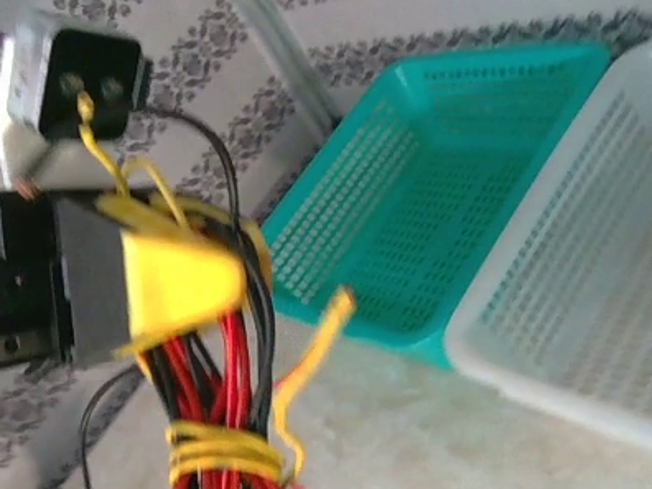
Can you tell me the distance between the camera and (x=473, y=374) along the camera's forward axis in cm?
45.1

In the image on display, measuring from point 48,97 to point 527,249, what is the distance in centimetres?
39.7

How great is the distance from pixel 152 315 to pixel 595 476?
39.3cm

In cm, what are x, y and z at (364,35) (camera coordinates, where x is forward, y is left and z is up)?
(85.5, -4.7, 26.5)

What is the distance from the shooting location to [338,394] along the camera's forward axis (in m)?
0.63

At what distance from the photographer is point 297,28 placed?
918 mm

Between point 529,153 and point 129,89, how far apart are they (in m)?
0.55

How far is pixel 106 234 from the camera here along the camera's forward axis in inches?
7.98

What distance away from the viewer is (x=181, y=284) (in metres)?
0.20

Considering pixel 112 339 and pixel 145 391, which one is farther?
pixel 145 391

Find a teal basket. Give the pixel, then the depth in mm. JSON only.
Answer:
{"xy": [437, 201], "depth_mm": 741}

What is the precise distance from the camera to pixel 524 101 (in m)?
0.70

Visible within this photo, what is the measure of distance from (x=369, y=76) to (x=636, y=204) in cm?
42.7

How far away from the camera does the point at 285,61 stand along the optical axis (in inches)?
37.08

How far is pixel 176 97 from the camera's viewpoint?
0.85m

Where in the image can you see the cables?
(214, 382)

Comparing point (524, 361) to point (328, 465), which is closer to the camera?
point (524, 361)

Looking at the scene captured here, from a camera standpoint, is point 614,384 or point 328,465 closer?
point 614,384

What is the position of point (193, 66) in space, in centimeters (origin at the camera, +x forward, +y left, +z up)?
(86.0, 17.6, 23.5)
